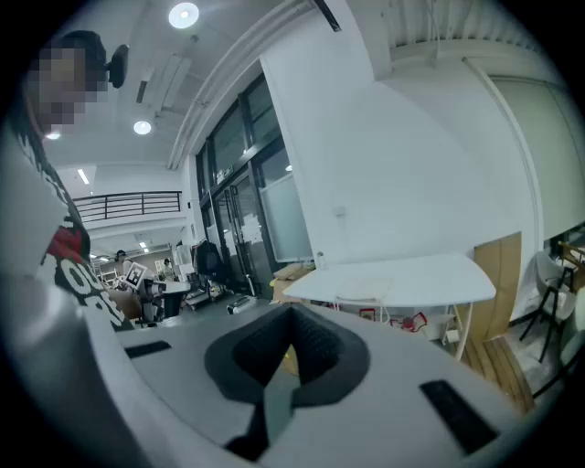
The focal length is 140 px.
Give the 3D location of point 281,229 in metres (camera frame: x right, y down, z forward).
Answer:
(-0.210, -0.076, 2.178)

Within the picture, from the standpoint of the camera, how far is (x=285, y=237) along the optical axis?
7.030 feet

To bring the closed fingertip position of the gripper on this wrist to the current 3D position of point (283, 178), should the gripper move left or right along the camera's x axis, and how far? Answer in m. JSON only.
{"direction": "left", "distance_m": 0.152}

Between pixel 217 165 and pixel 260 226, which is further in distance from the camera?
pixel 217 165

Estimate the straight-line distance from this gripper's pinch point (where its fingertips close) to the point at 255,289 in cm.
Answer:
300.7

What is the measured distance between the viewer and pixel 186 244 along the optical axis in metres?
4.54

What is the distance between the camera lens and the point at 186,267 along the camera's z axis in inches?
156.32

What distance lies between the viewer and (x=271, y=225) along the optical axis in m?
2.29

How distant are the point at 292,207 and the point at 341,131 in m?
1.16

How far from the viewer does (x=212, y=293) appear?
9.171 ft

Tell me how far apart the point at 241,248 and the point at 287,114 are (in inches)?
97.43

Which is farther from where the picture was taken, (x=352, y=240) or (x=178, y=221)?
(x=178, y=221)

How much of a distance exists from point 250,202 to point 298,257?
1.36 m

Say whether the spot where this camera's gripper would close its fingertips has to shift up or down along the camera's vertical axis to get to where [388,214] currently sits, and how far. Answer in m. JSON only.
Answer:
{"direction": "up", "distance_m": 0.222}

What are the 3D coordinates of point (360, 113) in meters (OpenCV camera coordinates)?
(0.617, -1.127, 0.965)

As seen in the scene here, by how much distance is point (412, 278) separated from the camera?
0.60 meters

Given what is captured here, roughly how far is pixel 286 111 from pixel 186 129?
12.822 feet

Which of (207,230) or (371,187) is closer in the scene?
(371,187)

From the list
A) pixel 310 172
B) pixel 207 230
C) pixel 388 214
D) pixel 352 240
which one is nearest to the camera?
pixel 388 214

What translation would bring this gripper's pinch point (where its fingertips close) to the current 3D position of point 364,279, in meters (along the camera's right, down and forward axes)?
(0.452, 0.231, 0.696)

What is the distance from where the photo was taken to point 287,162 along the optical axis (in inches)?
78.94

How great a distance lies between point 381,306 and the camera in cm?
50.3

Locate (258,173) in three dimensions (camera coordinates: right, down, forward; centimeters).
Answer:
(-65.7, -112.0, 234.9)

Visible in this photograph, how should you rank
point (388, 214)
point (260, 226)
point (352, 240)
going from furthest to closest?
point (260, 226)
point (352, 240)
point (388, 214)

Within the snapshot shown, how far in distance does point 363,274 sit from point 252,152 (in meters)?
2.48

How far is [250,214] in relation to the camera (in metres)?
2.52

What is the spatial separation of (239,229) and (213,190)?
1.45 meters
